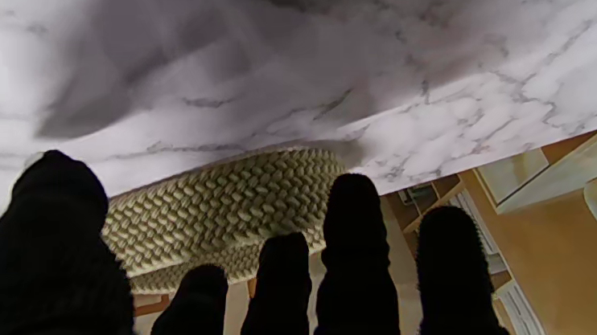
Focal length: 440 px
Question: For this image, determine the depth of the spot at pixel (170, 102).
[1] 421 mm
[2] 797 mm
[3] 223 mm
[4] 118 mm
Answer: [4]

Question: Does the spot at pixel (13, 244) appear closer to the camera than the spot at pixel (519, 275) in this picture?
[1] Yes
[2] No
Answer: [1]

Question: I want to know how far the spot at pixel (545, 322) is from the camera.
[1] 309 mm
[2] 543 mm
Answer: [2]

